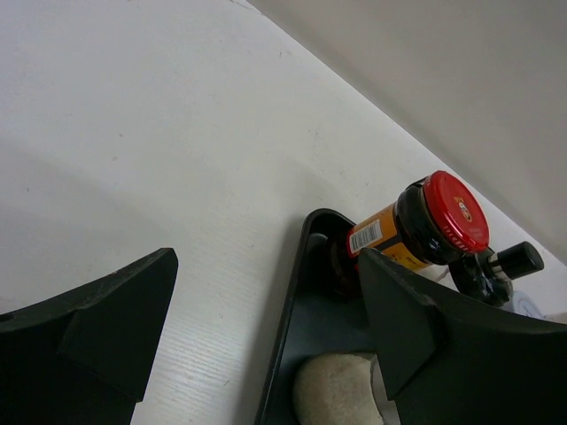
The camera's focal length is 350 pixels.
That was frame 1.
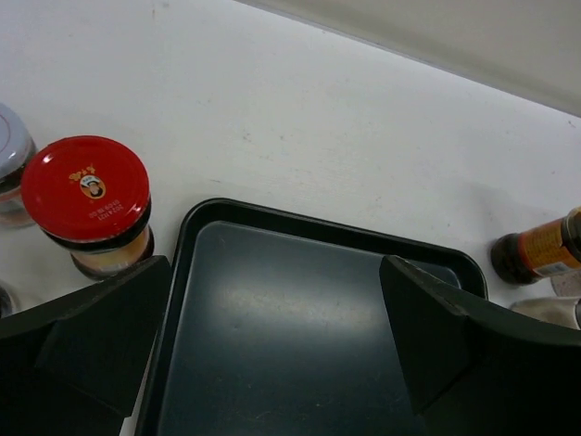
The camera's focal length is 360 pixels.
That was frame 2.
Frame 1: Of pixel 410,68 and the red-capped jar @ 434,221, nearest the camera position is the red-capped jar @ 434,221.
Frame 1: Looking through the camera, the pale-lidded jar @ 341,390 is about 8.8 inches away.
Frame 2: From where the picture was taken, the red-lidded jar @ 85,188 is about 7.9 inches away.
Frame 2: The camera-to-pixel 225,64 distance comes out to 17.2 inches.
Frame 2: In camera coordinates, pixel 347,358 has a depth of 13.9 inches.
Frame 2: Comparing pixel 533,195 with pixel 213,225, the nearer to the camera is pixel 213,225.
